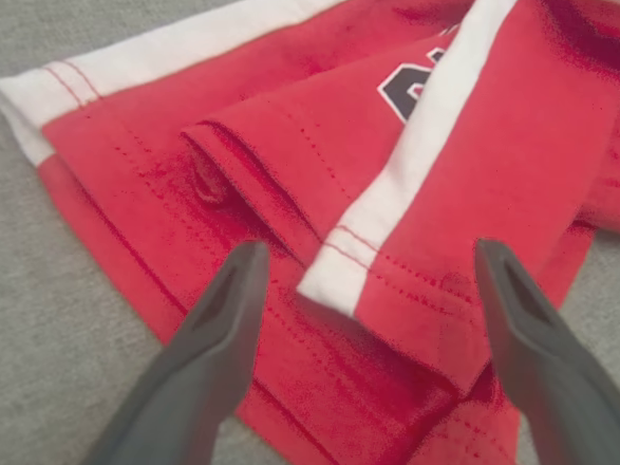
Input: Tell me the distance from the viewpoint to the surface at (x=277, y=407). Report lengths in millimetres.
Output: 114 millimetres
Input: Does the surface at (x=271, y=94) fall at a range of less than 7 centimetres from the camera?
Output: No
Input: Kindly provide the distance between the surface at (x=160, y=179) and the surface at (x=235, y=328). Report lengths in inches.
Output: 2.1 inches
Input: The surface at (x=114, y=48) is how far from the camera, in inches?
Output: 5.4 inches
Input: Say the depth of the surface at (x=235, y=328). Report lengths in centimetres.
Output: 8.3 centimetres
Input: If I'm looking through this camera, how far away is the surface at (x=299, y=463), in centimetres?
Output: 11.2 centimetres
